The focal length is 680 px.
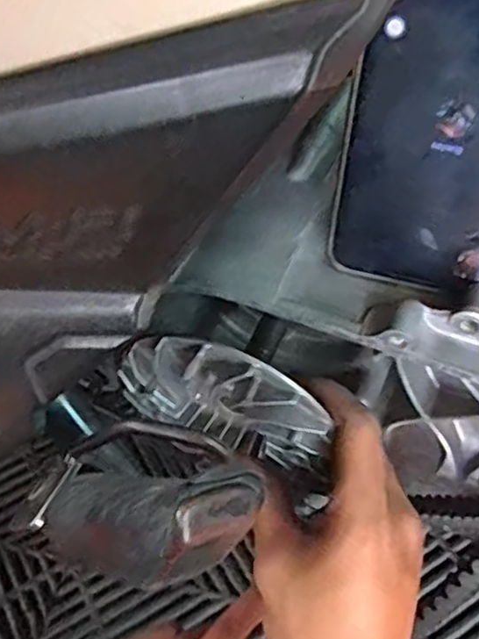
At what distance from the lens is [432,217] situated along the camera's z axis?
25.9 centimetres

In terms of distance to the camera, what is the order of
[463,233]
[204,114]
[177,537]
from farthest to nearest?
[463,233] > [177,537] > [204,114]

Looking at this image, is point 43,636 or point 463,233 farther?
point 43,636

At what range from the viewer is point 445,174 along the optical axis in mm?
246

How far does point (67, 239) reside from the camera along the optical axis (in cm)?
18.0

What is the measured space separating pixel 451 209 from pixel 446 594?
225 mm

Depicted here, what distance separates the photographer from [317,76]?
0.119m

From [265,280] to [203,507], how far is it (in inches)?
5.61

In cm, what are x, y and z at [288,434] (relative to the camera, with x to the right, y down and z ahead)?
(2.2, 5.2, 30.5)

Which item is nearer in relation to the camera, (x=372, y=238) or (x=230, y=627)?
(x=372, y=238)

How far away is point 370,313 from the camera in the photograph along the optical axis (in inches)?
10.94

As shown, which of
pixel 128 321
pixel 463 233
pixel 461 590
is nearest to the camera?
pixel 128 321

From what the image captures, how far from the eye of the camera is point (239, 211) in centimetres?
31.2

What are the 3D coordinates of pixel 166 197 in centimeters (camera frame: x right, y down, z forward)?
(-1.6, -2.6, 14.9)

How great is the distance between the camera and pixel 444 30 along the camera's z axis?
0.694 ft

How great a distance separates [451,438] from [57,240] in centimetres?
29.3

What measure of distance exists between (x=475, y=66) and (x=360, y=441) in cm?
15.1

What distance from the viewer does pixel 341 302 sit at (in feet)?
0.931

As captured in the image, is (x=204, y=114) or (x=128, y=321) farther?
(x=128, y=321)

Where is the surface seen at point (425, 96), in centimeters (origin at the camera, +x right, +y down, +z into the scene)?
(6.3, -7.5, 22.8)

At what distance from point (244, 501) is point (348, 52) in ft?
0.351

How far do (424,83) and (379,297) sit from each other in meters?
0.090

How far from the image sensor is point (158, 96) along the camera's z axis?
0.454 feet
